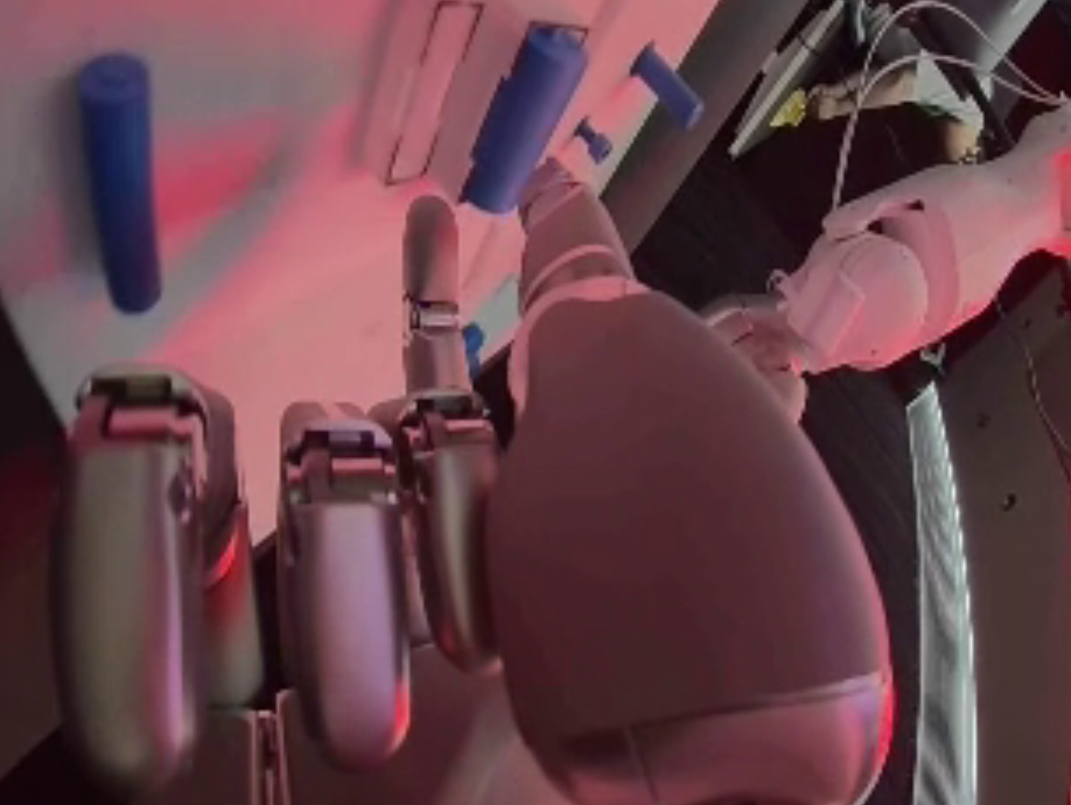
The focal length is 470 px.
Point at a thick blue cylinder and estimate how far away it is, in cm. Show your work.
Location: (512, 138)
Edge pixels: (491, 104), (551, 133)
Apparent size = √((551 - 491)² + (133 - 104)²) = 67 px
Physical size ≈ 2.2 cm
Distance from the camera = focal length · physical size / apparent size = 470 · 2.2 / 67 = 15.4 cm
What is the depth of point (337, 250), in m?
0.168
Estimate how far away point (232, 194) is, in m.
0.112
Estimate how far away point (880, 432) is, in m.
2.153
